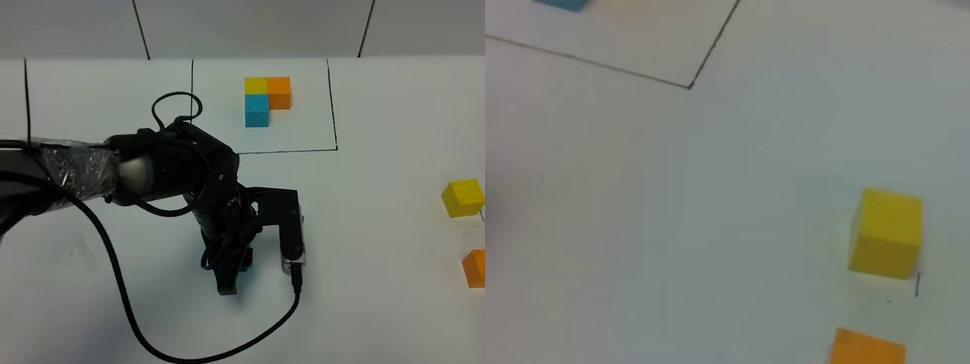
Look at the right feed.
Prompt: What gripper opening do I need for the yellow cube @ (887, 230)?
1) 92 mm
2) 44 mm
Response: 2)

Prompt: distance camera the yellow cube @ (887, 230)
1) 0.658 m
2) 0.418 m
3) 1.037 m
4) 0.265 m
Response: 2)

